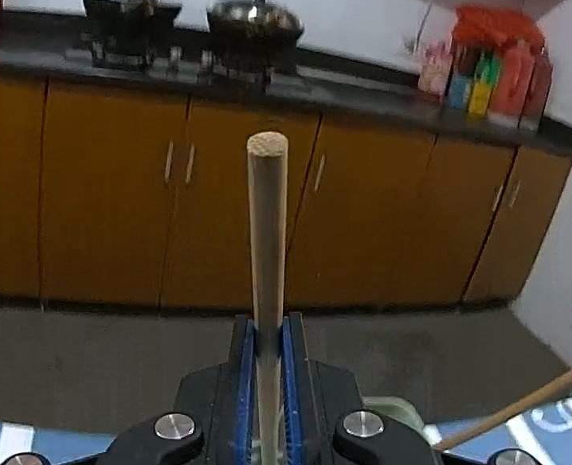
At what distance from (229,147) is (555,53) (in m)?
1.57

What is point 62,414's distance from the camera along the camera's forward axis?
3.523 feet

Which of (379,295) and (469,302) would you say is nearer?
(379,295)

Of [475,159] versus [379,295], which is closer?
[475,159]

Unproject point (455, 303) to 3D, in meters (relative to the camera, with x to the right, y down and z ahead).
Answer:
(0.730, 0.312, 2.025)

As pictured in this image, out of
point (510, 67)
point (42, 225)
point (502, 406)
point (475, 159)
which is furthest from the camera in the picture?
point (510, 67)

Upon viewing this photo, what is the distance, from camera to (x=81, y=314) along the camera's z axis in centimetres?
144.2

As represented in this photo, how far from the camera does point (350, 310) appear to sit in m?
1.83

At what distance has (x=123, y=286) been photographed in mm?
1440

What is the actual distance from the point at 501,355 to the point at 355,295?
25.50 inches

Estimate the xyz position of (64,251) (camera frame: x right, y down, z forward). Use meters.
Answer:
(-0.639, 0.060, 1.326)

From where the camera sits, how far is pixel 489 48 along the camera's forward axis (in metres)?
1.85

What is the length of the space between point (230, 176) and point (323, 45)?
80.0 centimetres

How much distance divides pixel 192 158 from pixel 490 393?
1.24 meters

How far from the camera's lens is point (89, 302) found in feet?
4.71

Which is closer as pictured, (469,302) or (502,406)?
(502,406)

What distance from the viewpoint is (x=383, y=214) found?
1595 mm

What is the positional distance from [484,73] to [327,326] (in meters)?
1.24

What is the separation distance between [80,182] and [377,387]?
106.3 cm

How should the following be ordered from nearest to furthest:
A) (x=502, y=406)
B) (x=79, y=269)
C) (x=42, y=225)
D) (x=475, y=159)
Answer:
1. (x=42, y=225)
2. (x=79, y=269)
3. (x=502, y=406)
4. (x=475, y=159)

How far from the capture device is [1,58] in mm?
1079

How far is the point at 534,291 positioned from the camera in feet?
6.48

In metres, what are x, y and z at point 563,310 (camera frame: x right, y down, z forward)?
(1.160, 0.340, 1.808)
